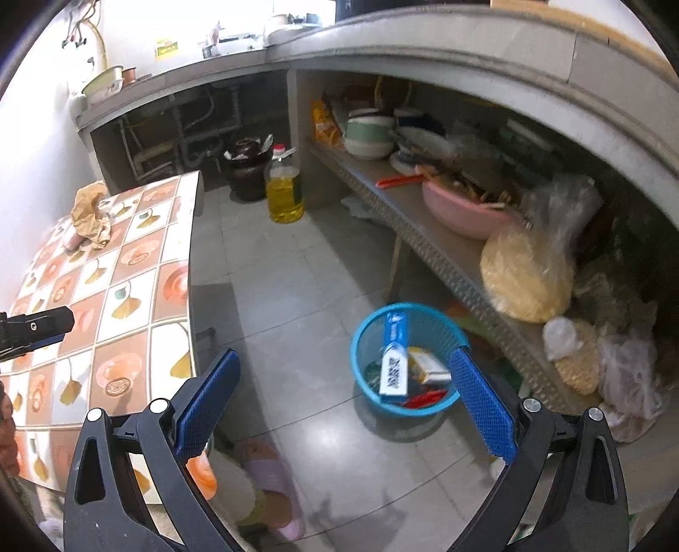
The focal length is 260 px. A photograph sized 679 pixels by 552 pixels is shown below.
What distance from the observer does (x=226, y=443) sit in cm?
49.2

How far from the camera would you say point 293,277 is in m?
0.892

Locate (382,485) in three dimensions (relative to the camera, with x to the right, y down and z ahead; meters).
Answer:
(0.084, 0.479, 0.465)

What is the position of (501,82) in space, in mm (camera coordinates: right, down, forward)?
(166, -213, 183)

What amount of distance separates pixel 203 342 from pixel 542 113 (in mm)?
906

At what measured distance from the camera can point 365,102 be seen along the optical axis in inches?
34.62

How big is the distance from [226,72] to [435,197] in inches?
39.57

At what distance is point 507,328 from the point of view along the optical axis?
1.182 ft

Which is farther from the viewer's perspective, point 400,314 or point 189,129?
point 189,129

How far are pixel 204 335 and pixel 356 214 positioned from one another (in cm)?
76.7

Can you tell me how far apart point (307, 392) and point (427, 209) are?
53.6 cm

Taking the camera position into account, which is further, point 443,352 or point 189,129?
point 189,129

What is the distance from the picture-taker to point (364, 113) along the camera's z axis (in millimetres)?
671

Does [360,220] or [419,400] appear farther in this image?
[360,220]

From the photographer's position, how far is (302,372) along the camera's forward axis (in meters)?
0.666

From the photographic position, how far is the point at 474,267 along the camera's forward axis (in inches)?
17.29

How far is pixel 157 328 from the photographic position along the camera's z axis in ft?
0.694

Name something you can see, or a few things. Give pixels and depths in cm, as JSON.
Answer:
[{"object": "blue-and-white toothpaste box", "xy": [394, 360], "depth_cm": 45.0}, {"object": "low shelf", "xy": [429, 237], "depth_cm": 49.4}, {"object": "oil bottle", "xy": [284, 191], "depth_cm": 101.9}]
